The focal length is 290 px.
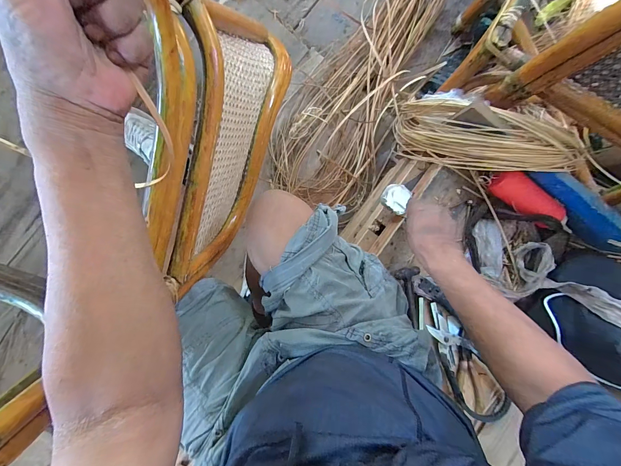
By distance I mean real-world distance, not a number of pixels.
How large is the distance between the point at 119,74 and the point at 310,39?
30.54 inches

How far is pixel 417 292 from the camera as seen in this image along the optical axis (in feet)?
1.747

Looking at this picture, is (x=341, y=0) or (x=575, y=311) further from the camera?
(x=341, y=0)

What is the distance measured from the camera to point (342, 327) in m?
0.400

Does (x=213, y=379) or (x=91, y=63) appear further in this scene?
(x=213, y=379)

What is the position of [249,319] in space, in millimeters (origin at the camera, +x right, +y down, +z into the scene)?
(-102, 144, 487)

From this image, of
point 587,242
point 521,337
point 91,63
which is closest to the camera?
point 91,63

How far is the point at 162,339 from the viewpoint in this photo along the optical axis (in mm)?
229

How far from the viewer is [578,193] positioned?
497 mm

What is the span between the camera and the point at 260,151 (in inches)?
23.00

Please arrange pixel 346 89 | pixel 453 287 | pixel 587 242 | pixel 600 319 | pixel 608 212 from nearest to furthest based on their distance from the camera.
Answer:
pixel 453 287
pixel 600 319
pixel 608 212
pixel 587 242
pixel 346 89

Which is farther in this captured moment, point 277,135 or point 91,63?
point 277,135

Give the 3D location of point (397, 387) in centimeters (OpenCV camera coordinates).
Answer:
(9.5, 17.1, 32.3)

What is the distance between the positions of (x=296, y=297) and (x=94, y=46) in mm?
334

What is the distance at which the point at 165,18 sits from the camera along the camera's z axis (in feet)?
0.885

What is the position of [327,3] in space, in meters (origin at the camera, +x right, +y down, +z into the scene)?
(0.050, -0.655, 0.836)

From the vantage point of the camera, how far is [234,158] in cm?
54.2

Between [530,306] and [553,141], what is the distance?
0.300 meters

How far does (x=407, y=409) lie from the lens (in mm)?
305

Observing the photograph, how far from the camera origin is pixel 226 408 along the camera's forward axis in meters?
0.397

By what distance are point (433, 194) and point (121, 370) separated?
53.1 centimetres

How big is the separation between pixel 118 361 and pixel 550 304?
60.9 centimetres

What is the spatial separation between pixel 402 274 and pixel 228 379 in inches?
12.93
